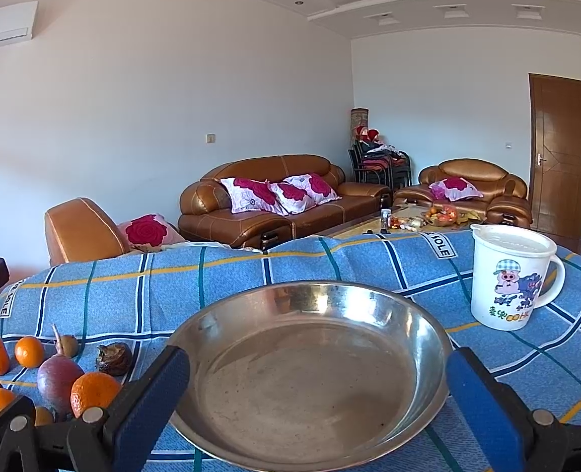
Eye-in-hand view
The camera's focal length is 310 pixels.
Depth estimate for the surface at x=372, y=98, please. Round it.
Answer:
422 centimeters
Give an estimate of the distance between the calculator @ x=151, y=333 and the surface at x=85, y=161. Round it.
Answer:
I don't see any calculator in this image.
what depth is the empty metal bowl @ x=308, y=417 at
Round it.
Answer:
20 centimeters
